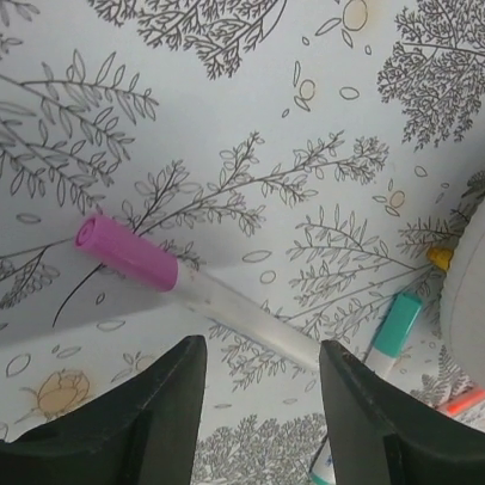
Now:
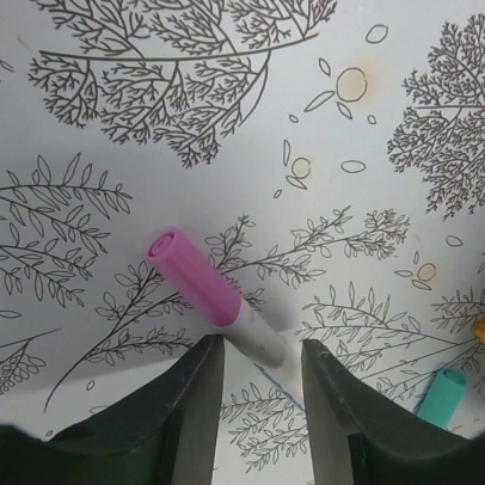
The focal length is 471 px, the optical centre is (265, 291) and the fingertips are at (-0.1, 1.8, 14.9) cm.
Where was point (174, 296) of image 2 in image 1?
[187, 208]
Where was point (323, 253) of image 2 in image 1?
[317, 175]
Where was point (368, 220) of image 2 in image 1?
[356, 145]
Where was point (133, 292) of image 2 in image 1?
[150, 201]
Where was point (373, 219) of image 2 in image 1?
[360, 145]
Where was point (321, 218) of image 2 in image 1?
[319, 140]
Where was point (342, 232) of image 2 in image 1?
[334, 155]
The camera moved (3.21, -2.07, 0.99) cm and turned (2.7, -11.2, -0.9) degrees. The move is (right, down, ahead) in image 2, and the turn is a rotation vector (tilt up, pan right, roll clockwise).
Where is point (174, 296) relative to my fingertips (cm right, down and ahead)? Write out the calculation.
Match in image 1: (187, 208)
Lens distortion: small
With the camera's turn undone = (187, 208) rotated by (-2.7, 11.2, 0.9) degrees = (281, 231)
Parallax in x = 281 - 174 = 107 px
Pixels from centre = 281 - 265 = 16 px
Depth = (focal length * move right - pixels from centre * move ahead) / parallax = (471 * 3.21 - 16 * 0.99) / 107 = (1511.91 - 15.84) / 107 = 1496.07 / 107 = 14.0 cm
Right of the camera = (x - centre x) * depth / focal length = (174 - 265) * 14.0 / 471 = -2.7 cm
Down from the camera = (y - centre y) * depth / focal length = (296 - 291) * 14.0 / 471 = 0.1 cm
From the fingertips = (right, down, depth) - fingertips = (-2.7, 0.1, 14.0) - (-0.1, 1.8, 14.9) = (-2.6, -1.7, -0.9) cm
Between the fingers? no
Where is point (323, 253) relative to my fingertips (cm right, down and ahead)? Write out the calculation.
Match in image 1: (317, 175)
Lens distortion: small
With the camera's turn undone = (317, 175) rotated by (-2.7, 11.2, 0.9) degrees = (414, 196)
Parallax in x = 414 - 323 = 91 px
Pixels from centre = 414 - 265 = 149 px
Depth = (focal length * move right - pixels from centre * move ahead) / parallax = (471 * 3.21 - 149 * 0.99) / 91 = (1511.91 - 147.51) / 91 = 1364.4 / 91 = 15.0 cm
Right of the camera = (x - centre x) * depth / focal length = (323 - 265) * 15.0 / 471 = 1.8 cm
Down from the camera = (y - centre y) * depth / focal length = (253 - 291) * 15.0 / 471 = -1.2 cm
From the fingertips = (right, down, depth) - fingertips = (1.8, -1.2, 15.0) - (-0.1, 1.8, 14.9) = (1.9, -3.0, 0.1) cm
Between the fingers? no
